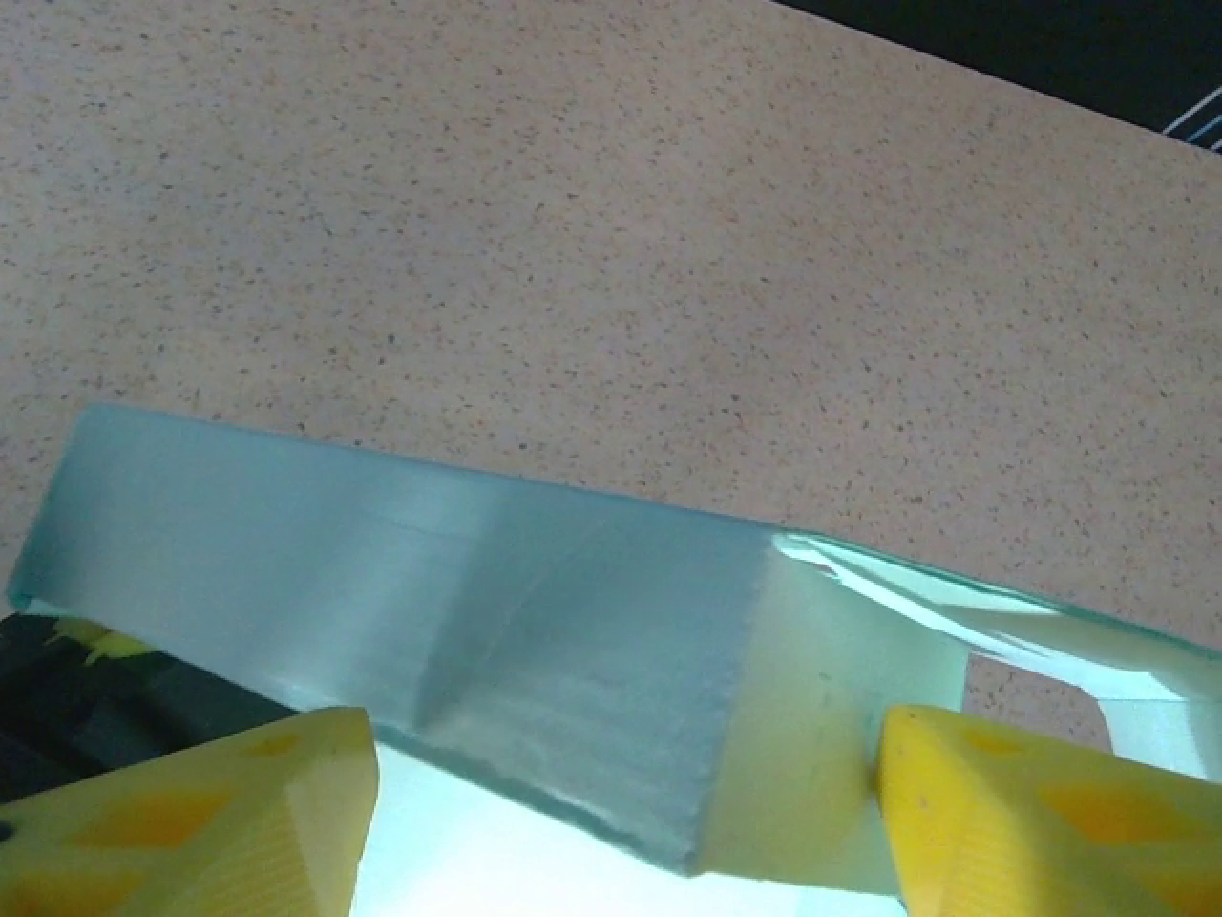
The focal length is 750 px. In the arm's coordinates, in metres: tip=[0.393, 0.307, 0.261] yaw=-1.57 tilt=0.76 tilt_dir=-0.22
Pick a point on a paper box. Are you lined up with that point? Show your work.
Paper box: at (476, 612)
Where the gripper would land if lowered vertically: (624, 744)
Gap right in the image ≈ -0.019 m
Gap up in the image ≈ 0.017 m
Image right, in the arm's axes = (cos(yaw), sin(yaw)) = (cos(-1.57), sin(-1.57)) = (0.001, -1.000)
Image up, in the arm's axes = (-sin(yaw), cos(yaw)) = (1.000, 0.001)
Move = gap right × image right + gap up × image up = -0.019 × (0.001, -1.000) + 0.017 × (1.000, 0.001) = (0.017, 0.019) m
Goal = tip + move = (0.393, 0.307) + (0.017, 0.019) = (0.410, 0.326) m
Distance to move = √(0.017² + 0.019²) = 0.025 m
Lined up (within 0.02 m)? 0.025 ≥ 0.02, so no
